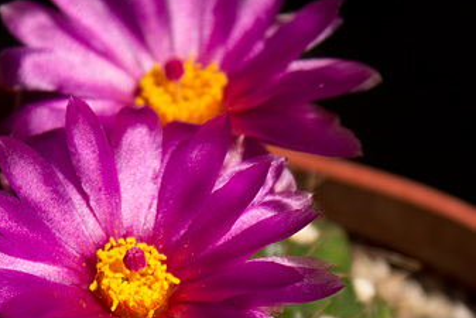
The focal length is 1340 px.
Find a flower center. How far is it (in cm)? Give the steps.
Location: (184, 91)
Opposite edges: (137, 91), (222, 92)
Size in the image = sqrt((222 - 137)^2 + (92 - 91)^2) = 85 px
Real size: about 1.1 cm
Distance = focal length * real size / size in the image = 1340 * 1.1 / 85 = 17.3 cm
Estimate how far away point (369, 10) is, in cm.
28.3
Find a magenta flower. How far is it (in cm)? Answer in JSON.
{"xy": [127, 269], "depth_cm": 14.9}
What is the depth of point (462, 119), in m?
0.272
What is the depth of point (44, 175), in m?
0.148
